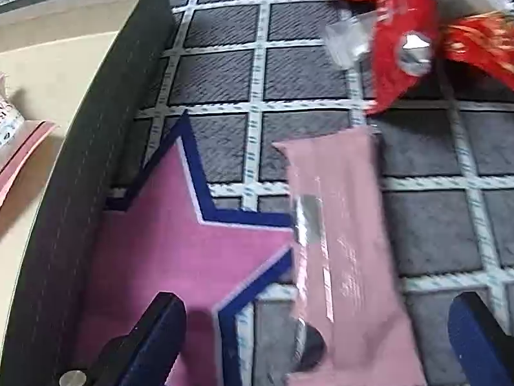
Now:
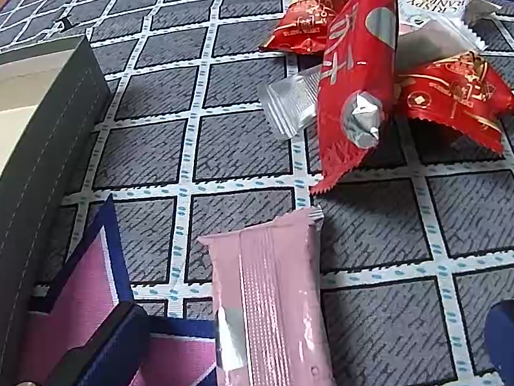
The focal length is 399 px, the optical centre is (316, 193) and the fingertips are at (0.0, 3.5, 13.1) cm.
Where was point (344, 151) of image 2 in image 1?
[396, 81]
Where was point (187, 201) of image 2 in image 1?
[258, 116]
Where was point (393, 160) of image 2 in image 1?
[431, 94]
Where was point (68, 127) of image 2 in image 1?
[143, 51]
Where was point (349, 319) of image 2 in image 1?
[397, 216]
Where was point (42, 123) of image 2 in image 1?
[122, 46]
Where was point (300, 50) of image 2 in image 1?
out of view
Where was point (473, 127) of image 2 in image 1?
[500, 72]
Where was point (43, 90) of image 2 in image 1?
[123, 17]
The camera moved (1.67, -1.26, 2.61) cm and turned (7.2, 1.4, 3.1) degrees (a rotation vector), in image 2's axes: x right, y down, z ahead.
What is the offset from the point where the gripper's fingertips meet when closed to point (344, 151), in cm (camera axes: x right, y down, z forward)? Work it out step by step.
In image 1: (396, 81)
Lens distortion: too large to triangulate
Estimated depth ≈ 11.8 cm
Right of the camera = (x - centre x) · depth / focal length = (344 - 316) · 11.8 / 399 = 0.8 cm
Down from the camera = (y - centre y) · depth / focal length = (151 - 193) · 11.8 / 399 = -1.2 cm
Offset = (right, down, depth) - fingertips = (0.8, -1.2, 11.8) - (0.0, 3.5, 13.1) = (0.8, -4.7, -1.3) cm
Is that point where the fingertips would close? no
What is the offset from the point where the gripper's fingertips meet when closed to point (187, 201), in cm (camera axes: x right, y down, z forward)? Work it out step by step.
In image 1: (258, 116)
Lens distortion: too large to triangulate
Estimated depth ≈ 13.5 cm
Right of the camera = (x - centre x) · depth / focal length = (187 - 316) · 13.5 / 399 = -4.4 cm
Down from the camera = (y - centre y) · depth / focal length = (201 - 193) · 13.5 / 399 = 0.3 cm
Offset = (right, down, depth) - fingertips = (-4.4, 0.3, 13.5) - (0.0, 3.5, 13.1) = (-4.4, -3.2, 0.4) cm
Is that point where the fingertips would close? no
